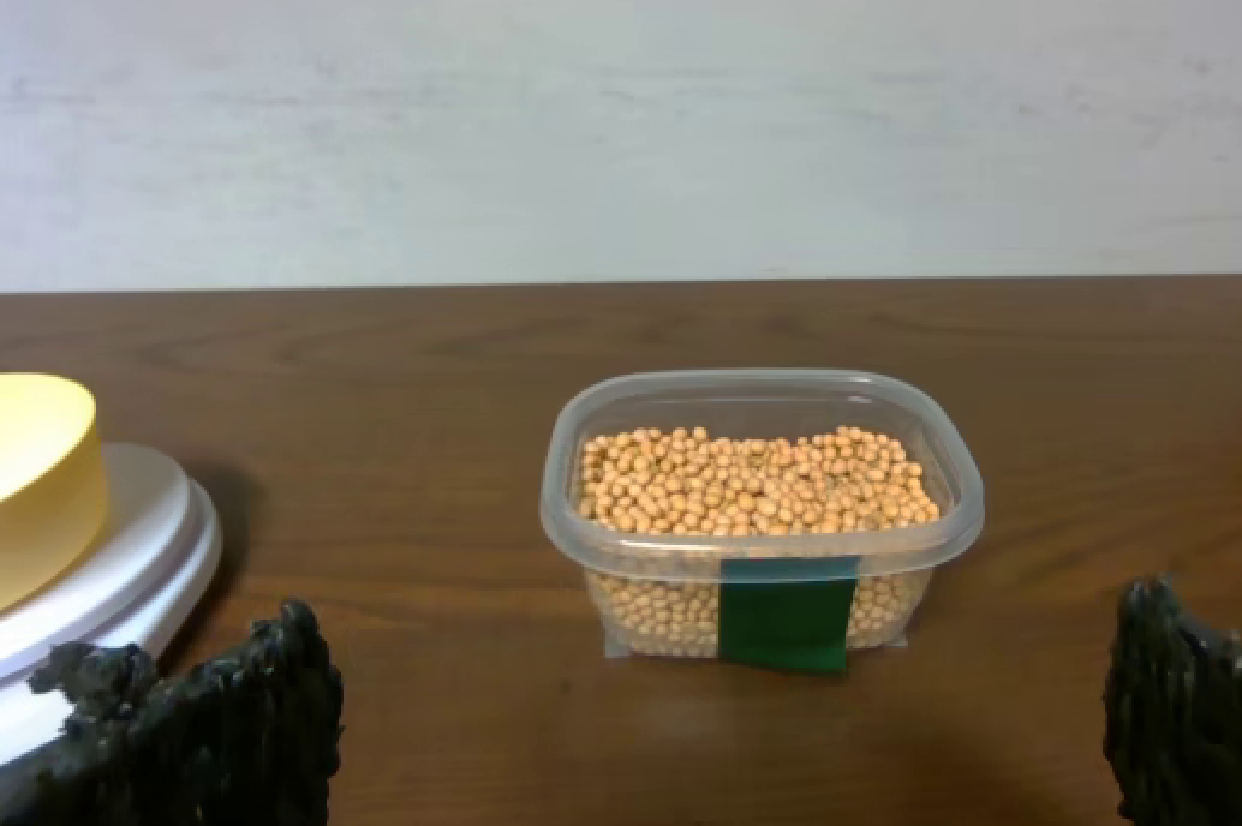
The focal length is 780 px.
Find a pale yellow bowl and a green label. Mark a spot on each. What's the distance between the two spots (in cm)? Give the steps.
Pale yellow bowl: at (25, 481), depth: about 25.7 cm
Green label: at (784, 620), depth: about 27.1 cm
Gap across the image: about 25.9 cm
Depth gap = 27.1 - 25.7 = 1.4 cm
Distance = sqrt(gap across the image^2 + depth gap^2) = sqrt(25.9^2 + 1.4^2) = 25.9 cm
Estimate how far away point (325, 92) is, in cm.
53.4
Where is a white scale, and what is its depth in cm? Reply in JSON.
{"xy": [121, 601], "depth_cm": 28.2}
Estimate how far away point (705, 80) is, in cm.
54.7
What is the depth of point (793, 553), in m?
0.25
